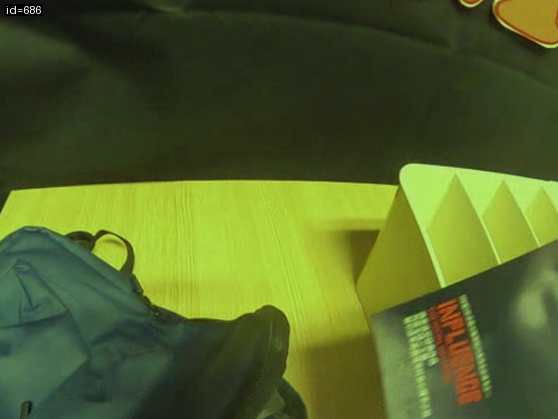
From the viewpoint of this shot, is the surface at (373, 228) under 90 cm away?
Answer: Yep
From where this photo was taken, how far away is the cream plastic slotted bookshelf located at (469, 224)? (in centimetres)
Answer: 40.4 cm.
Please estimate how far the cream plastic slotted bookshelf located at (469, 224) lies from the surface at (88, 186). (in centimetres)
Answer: Roughly 53.8 cm.
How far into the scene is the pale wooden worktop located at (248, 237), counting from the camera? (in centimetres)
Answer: It's roughly 54.0 cm from the lens.
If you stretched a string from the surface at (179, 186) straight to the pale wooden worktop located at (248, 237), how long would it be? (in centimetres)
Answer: I get 15.0 cm.
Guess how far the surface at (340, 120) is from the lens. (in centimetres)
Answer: Estimated at 53.6 cm.
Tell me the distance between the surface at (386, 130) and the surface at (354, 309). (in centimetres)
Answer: Somewhere around 29.3 cm.
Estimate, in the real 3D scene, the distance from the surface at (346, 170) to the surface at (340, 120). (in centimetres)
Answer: About 11.7 cm apart.
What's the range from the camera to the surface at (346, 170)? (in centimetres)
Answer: Roughly 62.9 cm.
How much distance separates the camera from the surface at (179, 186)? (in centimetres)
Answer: About 59.7 cm.
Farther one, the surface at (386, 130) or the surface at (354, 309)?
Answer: It's the surface at (386, 130).
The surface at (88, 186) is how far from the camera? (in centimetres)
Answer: It's about 56.8 cm away.
